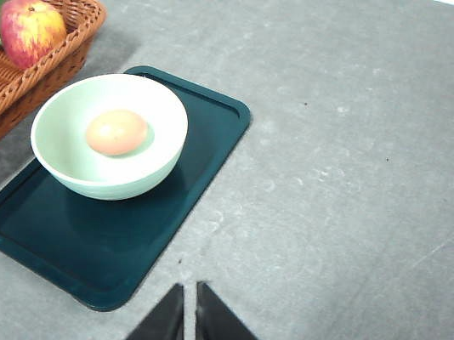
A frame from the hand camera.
Input: Suppose another picture is butted against this photo's left edge. Is the tray at pixel (x=95, y=248) nearer that shared border than the opposite edge?
Output: yes
Input: Would swinging the camera left bring the egg at pixel (x=118, y=131) closer to the middle of the image?
Output: yes
Input: Could a hand that only just wraps around the egg at pixel (x=118, y=131) manage to wrap around the green bowl at pixel (x=93, y=174)?
Output: no
Input: After spinning the image half a turn, is the egg at pixel (x=118, y=131) on the right-hand side?
Output: yes
Input: For a close-range photo scan at the same distance, which of the green bowl at pixel (x=93, y=174) or the egg at pixel (x=118, y=131) would take more shots to cover completely?
Output: the green bowl
